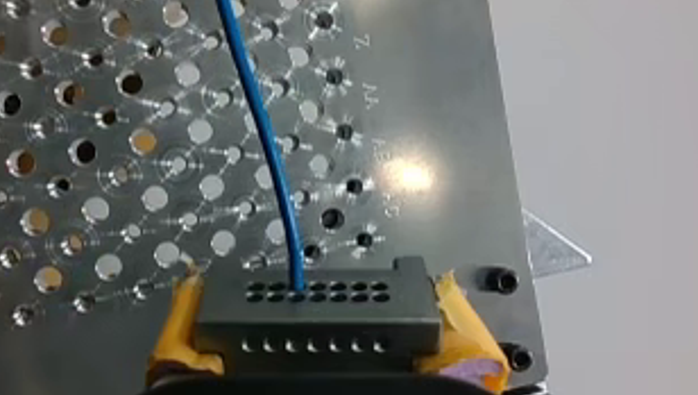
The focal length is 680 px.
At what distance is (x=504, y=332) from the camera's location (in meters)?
0.26

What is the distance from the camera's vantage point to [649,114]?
0.970 ft

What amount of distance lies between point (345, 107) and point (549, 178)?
3.82 inches

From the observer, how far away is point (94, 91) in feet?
0.74

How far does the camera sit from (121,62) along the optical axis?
0.23 meters

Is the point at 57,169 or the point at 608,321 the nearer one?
the point at 57,169

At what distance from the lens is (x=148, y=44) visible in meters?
0.23

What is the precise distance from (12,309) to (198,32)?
0.11m

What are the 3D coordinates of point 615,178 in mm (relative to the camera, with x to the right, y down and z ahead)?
(111, -8, 295)

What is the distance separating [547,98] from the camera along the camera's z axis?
0.933 feet

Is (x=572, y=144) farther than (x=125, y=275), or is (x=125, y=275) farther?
(x=572, y=144)

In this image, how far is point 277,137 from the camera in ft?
0.79

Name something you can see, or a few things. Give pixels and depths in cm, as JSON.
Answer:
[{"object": "connector", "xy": [316, 298], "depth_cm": 12.7}]

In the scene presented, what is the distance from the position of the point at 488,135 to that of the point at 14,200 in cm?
16.9

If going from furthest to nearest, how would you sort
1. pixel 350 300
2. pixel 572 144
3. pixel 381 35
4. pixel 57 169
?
1. pixel 572 144
2. pixel 381 35
3. pixel 57 169
4. pixel 350 300

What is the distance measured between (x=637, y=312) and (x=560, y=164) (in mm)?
75

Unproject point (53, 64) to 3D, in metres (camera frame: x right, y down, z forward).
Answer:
(-0.099, -0.044, 0.223)

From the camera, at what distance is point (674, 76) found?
0.974ft
